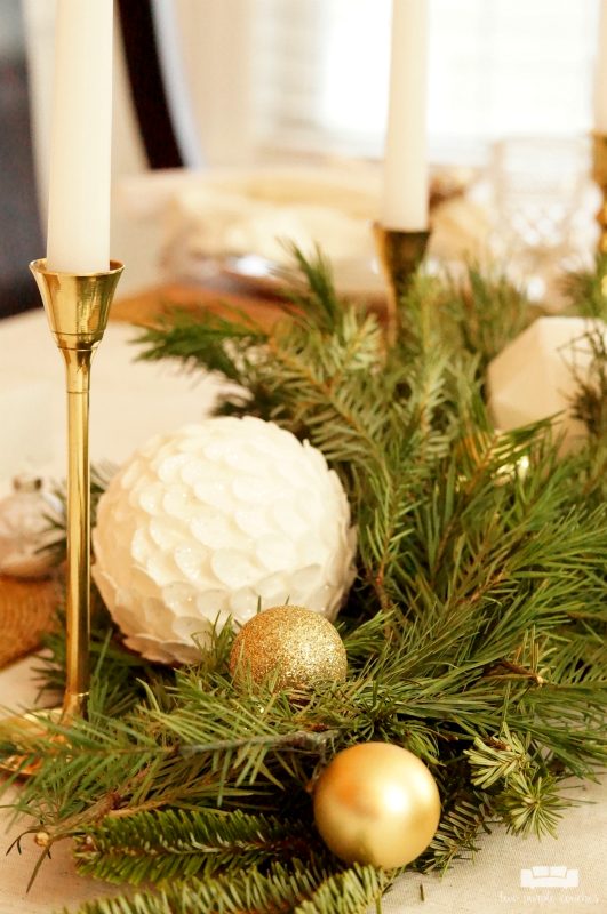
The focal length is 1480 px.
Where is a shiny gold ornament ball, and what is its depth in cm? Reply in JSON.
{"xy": [376, 806], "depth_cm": 48.9}
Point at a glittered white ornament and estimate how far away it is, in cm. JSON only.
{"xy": [218, 534], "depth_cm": 58.0}
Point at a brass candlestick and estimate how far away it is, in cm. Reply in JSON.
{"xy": [78, 353], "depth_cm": 54.1}
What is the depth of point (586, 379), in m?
0.685
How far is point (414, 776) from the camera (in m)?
0.495
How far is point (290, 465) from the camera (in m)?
0.606
